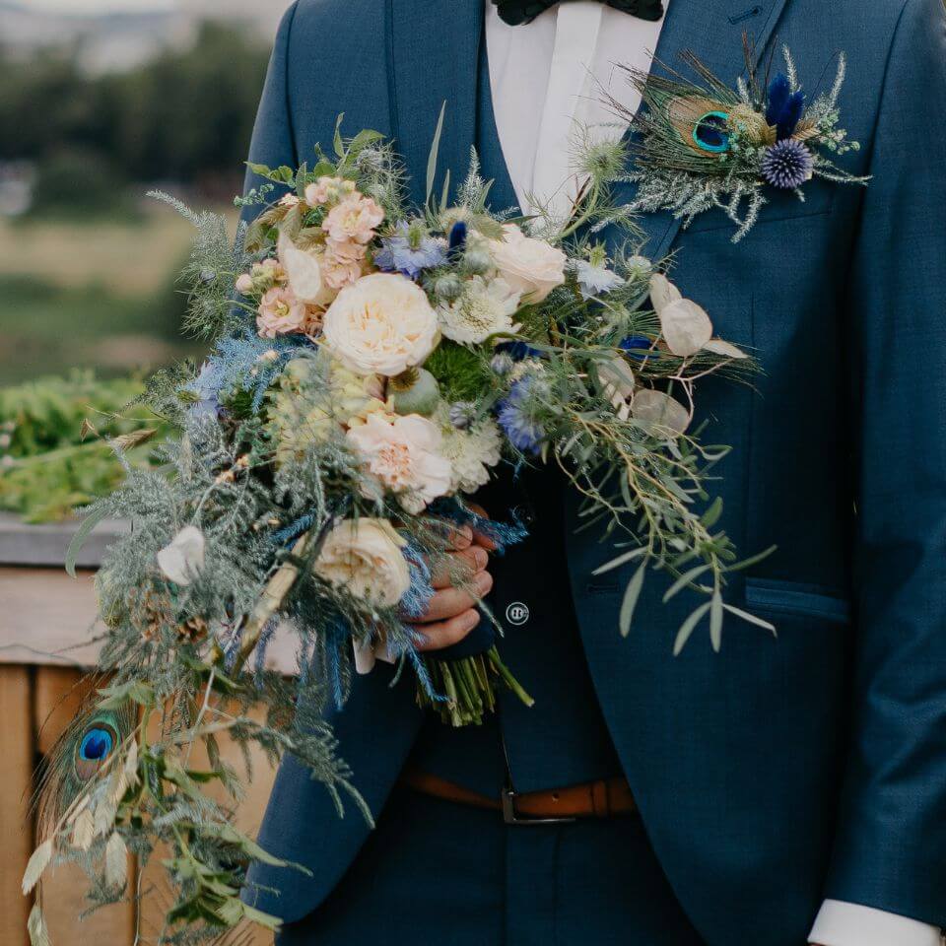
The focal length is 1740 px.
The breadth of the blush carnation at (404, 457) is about 7 cm.
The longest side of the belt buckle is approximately 5 cm.
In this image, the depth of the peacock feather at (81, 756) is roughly 110 cm.
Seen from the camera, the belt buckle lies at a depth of 123 cm.
